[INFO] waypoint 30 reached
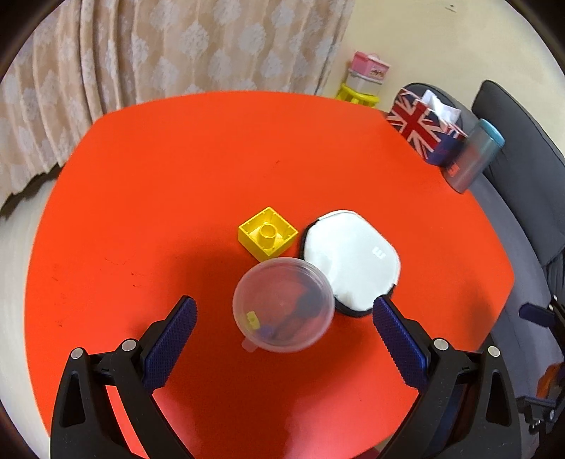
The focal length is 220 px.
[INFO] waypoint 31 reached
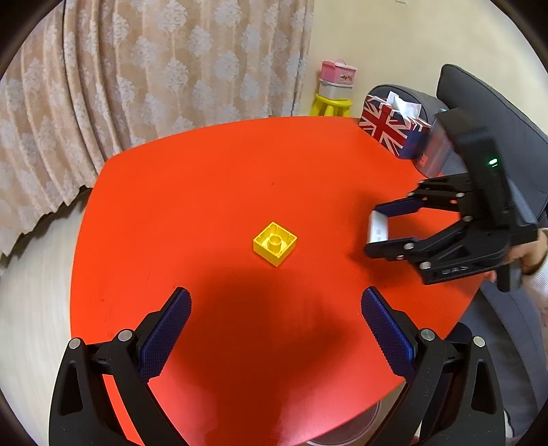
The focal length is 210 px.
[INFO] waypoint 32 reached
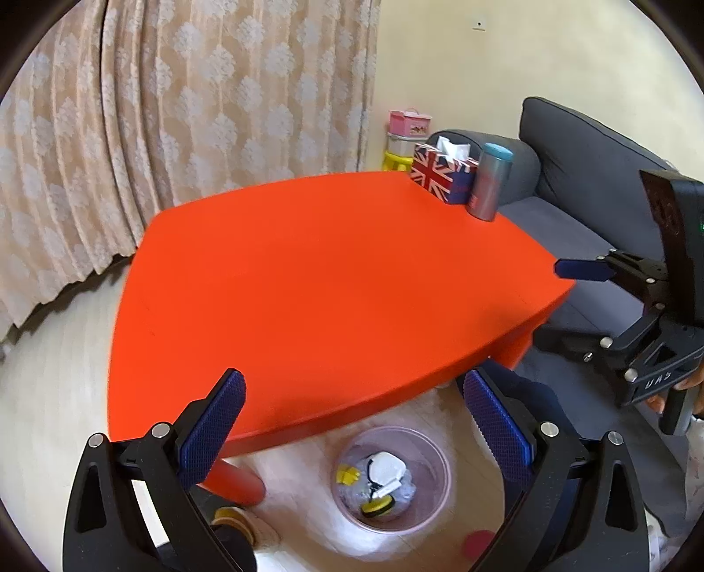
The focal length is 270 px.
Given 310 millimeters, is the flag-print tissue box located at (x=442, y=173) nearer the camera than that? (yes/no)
no

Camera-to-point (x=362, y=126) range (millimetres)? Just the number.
1267

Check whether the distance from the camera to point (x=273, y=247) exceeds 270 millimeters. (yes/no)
yes

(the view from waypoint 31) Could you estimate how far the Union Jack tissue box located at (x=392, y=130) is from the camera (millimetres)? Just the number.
385

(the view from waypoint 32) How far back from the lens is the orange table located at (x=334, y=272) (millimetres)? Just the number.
347

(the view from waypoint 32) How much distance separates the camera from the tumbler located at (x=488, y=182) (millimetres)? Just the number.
453

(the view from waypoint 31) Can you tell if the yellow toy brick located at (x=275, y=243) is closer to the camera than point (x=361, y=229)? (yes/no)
yes

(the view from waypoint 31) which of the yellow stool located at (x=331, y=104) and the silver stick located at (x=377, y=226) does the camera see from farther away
yellow stool

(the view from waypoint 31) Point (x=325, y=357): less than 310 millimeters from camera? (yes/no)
yes

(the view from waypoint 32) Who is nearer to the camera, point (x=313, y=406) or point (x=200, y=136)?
point (x=313, y=406)

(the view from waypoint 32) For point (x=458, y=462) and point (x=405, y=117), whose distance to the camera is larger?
point (x=405, y=117)

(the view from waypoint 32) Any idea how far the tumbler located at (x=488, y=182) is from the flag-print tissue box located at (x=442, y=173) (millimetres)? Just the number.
107

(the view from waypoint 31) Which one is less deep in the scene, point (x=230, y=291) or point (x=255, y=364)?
point (x=255, y=364)

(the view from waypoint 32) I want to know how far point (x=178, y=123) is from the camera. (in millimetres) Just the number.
747

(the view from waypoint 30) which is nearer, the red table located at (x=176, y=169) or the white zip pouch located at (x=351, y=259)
white zip pouch

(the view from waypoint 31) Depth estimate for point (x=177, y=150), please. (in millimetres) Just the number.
340

